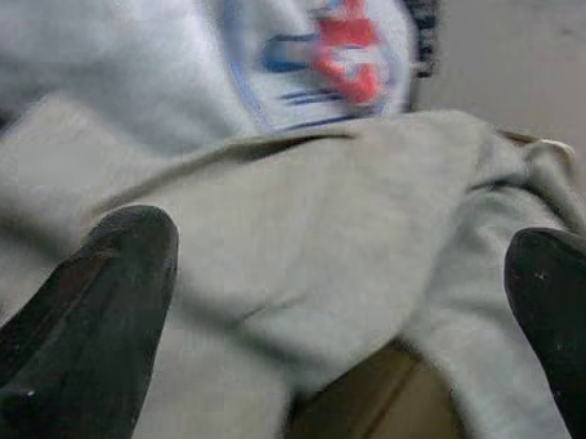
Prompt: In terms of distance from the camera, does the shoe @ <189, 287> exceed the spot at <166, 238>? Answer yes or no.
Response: no shoe visible

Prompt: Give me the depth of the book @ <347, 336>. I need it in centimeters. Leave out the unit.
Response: not in view

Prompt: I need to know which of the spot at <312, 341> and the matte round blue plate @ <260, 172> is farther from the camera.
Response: no matte round blue plate in view

Prompt: Any cloth in view? Answer yes or no.
Response: yes

Prompt: Okay, the spot at <240, 354> versus the spot at <137, 241>: which one's closer to the camera?
Response: spot at <137, 241>

